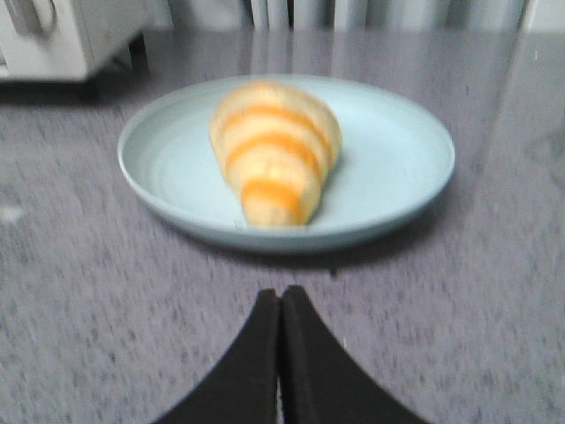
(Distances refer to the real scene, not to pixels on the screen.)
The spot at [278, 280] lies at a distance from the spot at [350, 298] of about 3 centimeters.
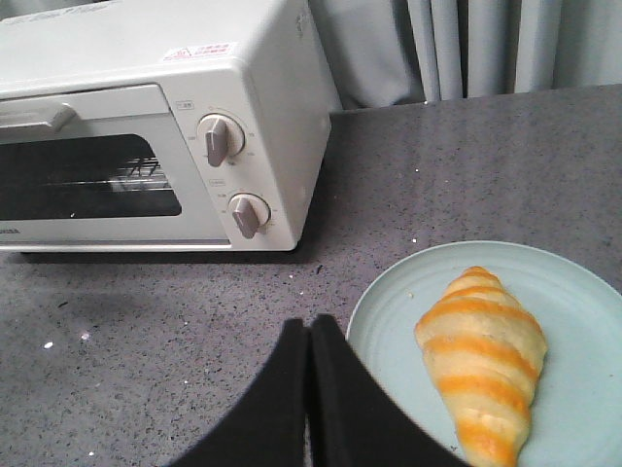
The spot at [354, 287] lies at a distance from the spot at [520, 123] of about 30 centimeters.
